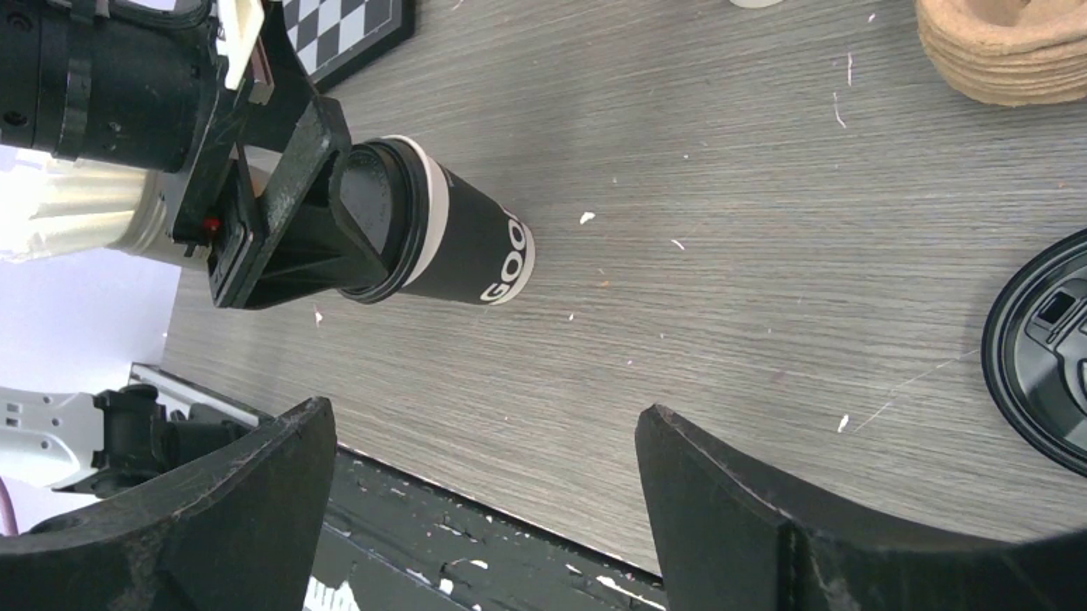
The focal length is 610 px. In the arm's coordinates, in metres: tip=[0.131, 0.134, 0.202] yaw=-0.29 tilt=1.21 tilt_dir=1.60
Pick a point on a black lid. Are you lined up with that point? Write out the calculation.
Black lid: at (1039, 350)
Going straight down, the gripper lands at: (747, 449)
Offset right in the image ≈ 0.113 m
Offset up in the image ≈ 0.031 m
Image right, in the arm's axes = (cos(yaw), sin(yaw)) = (cos(-0.29), sin(-0.29)) = (0.958, -0.286)
Image up, in the arm's axes = (-sin(yaw), cos(yaw)) = (0.286, 0.958)
Move = offset right × image right + offset up × image up = 0.113 × (0.958, -0.286) + 0.031 × (0.286, 0.958) = (0.117, -0.003) m
Goal = tip + move = (0.131, 0.134) + (0.117, -0.003) = (0.248, 0.131) m
Length of the move = √(0.117² + (-0.003)²) = 0.117 m
Lined up (within 0.02 m)? 0.117 ≥ 0.02, so no
